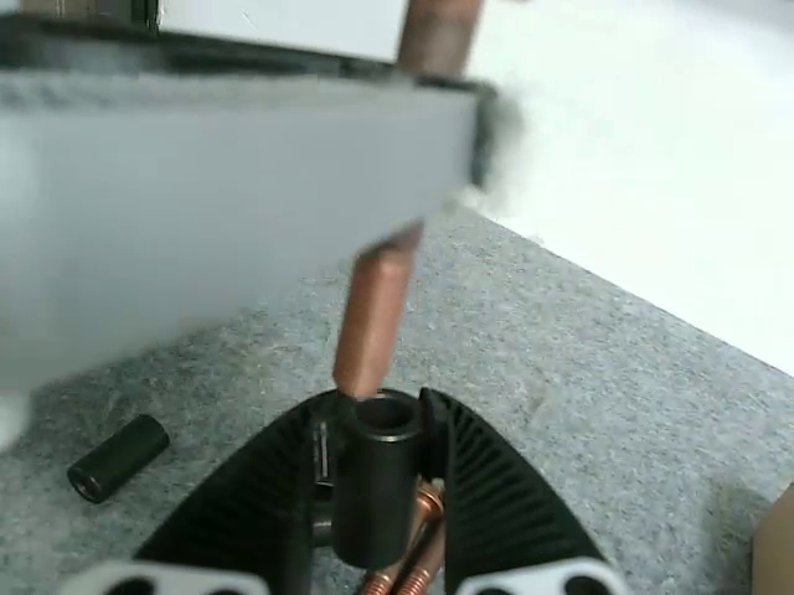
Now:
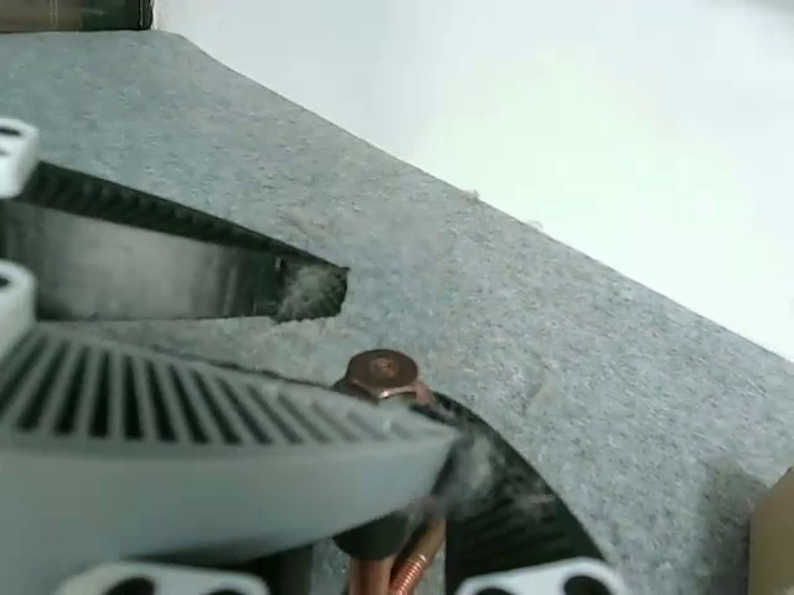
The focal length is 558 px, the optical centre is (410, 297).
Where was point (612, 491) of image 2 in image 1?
[614, 506]
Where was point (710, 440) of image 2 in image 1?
[712, 455]
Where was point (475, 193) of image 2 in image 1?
[477, 209]
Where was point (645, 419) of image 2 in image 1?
[647, 434]
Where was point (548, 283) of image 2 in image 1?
[550, 297]
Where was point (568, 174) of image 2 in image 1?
[569, 189]
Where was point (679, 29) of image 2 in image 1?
[677, 48]
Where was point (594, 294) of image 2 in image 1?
[596, 309]
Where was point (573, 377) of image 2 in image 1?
[575, 391]
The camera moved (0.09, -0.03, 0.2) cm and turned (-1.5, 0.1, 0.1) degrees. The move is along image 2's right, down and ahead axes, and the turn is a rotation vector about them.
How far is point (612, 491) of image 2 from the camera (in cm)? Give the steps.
Match in image 1: (614, 506)
Lens distortion: small
Without the rotation = (614, 506) rotated by (1.5, -0.1, -0.1) degrees = (611, 489)
Parallax in y = 489 − 491 = -2 px, too small to triangulate
Depth by eye ≈ 27.2 cm
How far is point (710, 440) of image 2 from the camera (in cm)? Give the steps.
Match in image 1: (712, 455)
Lens distortion: small
Without the rotation = (712, 455) rotated by (1.5, -0.1, -0.1) degrees = (709, 439)
Parallax in x = 709 − 710 = -1 px, too small to triangulate
Depth by eye ≈ 32.1 cm
